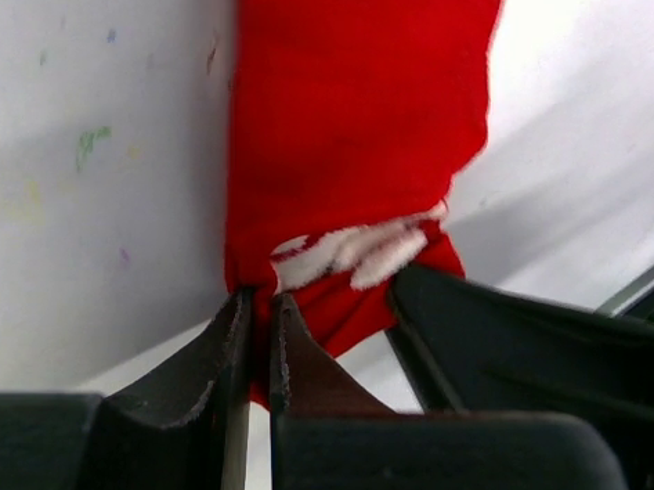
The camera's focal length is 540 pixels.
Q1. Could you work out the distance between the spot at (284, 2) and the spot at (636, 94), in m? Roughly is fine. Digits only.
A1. 0.18

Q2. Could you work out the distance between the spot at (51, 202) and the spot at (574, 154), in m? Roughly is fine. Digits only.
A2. 0.20

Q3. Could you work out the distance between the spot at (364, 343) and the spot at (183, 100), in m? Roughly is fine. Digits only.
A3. 0.12

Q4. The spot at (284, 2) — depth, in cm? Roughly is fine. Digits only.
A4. 11

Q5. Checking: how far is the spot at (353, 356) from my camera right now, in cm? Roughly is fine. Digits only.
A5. 20

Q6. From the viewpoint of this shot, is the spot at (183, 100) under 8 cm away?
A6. nope

